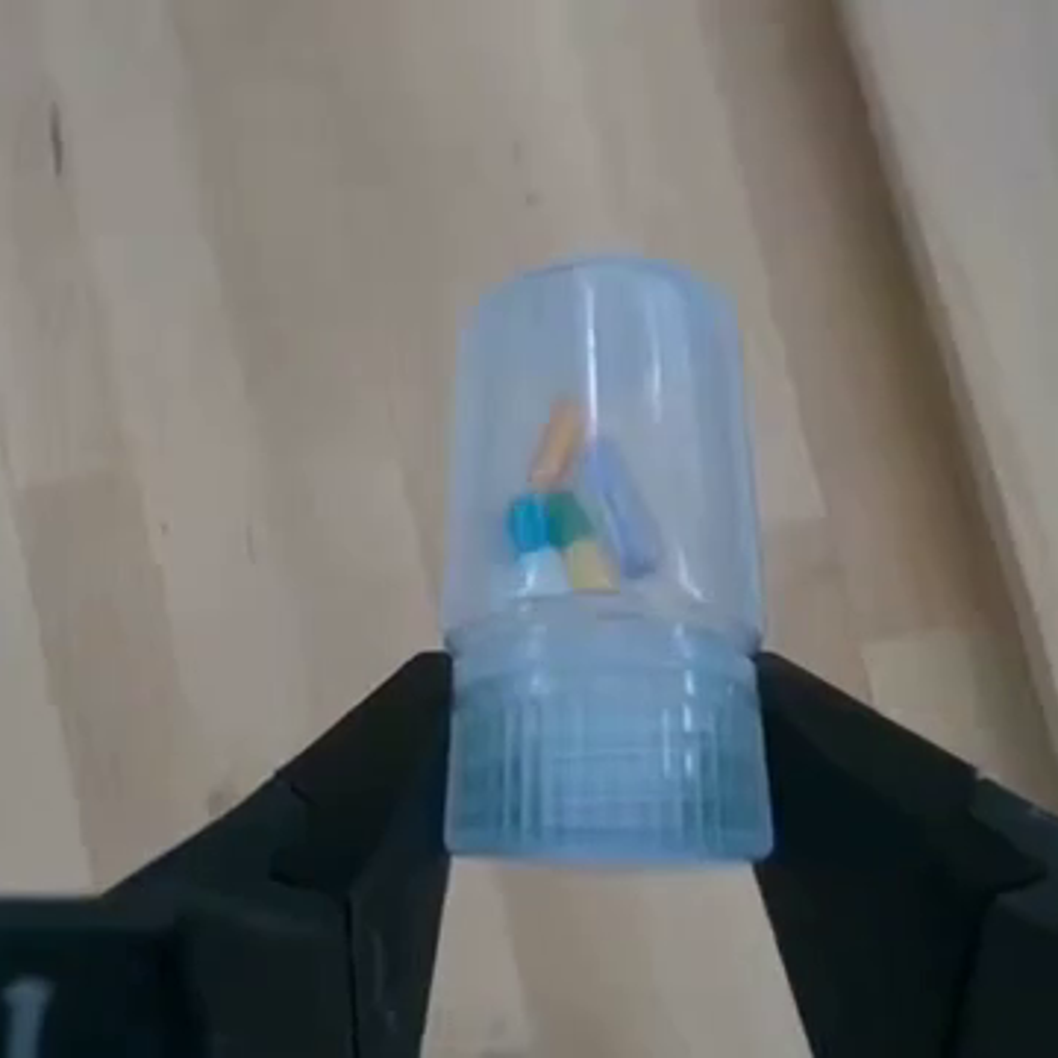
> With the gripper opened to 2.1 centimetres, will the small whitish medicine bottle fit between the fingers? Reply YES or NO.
NO
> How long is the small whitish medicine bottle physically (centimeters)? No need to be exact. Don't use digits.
six centimetres
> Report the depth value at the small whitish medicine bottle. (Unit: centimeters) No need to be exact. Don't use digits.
nine centimetres
